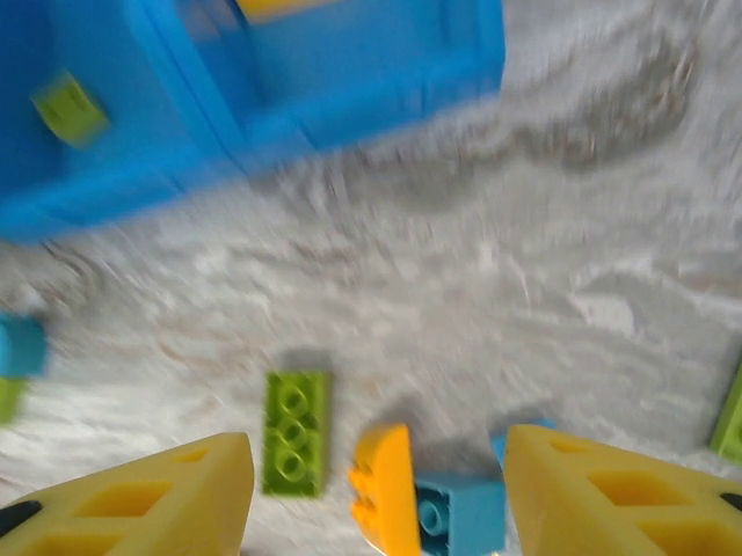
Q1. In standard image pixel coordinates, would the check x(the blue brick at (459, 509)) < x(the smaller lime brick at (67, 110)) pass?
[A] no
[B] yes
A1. [A] no

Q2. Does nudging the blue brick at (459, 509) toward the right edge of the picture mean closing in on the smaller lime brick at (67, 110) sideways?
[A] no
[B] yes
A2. [A] no

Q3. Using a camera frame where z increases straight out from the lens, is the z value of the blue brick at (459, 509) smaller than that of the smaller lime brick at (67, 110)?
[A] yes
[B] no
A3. [A] yes

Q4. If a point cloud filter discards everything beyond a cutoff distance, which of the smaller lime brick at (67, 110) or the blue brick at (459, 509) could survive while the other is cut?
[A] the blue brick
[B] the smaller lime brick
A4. [A] the blue brick

